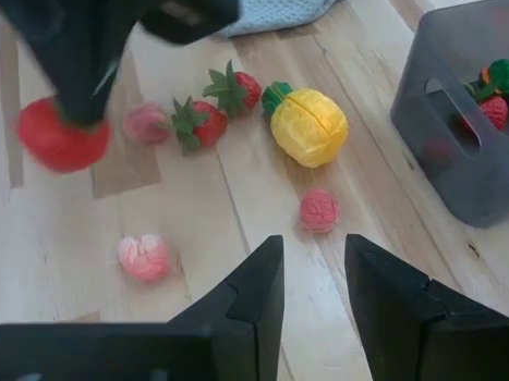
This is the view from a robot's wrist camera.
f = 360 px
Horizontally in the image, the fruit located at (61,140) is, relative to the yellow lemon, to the left.
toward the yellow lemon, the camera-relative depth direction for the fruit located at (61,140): farther
